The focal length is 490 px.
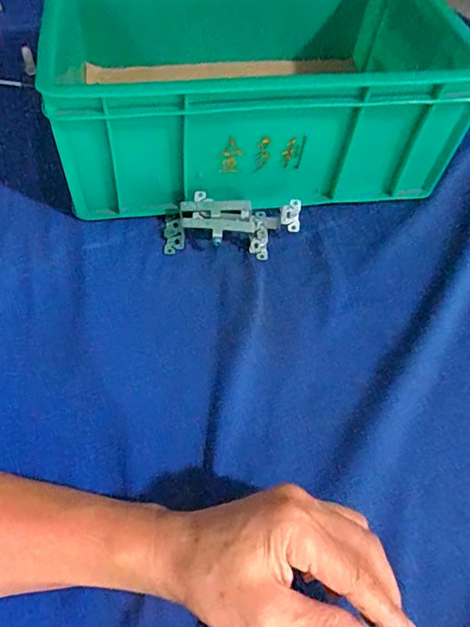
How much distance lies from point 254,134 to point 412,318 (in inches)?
8.77

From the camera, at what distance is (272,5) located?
0.619 m

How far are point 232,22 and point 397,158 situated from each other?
0.298 m

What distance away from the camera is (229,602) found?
251 millimetres

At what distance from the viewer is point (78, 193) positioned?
0.469 m

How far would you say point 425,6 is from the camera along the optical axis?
0.543m

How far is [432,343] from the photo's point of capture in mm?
440

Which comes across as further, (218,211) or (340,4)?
(340,4)

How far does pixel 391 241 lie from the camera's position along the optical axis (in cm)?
51.1

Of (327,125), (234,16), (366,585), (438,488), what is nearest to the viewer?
(366,585)

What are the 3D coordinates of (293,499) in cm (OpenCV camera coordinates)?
(3.2, 10.3, 27.1)

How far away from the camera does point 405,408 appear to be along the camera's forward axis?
15.88 inches

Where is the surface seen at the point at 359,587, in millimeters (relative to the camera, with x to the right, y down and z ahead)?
(64, 141, 254)

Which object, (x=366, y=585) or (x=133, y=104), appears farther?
(x=133, y=104)

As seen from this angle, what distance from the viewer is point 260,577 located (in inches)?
9.98

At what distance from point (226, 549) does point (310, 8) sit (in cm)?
64.8

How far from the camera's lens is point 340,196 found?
530 millimetres

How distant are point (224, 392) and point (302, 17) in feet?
1.720

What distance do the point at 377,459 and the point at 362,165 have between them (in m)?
0.290

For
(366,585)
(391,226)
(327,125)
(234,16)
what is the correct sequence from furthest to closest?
1. (234,16)
2. (391,226)
3. (327,125)
4. (366,585)

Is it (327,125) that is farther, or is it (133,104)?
(327,125)

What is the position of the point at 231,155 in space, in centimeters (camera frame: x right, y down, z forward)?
(-0.4, -15.2, 47.0)

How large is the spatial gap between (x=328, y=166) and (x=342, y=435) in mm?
269
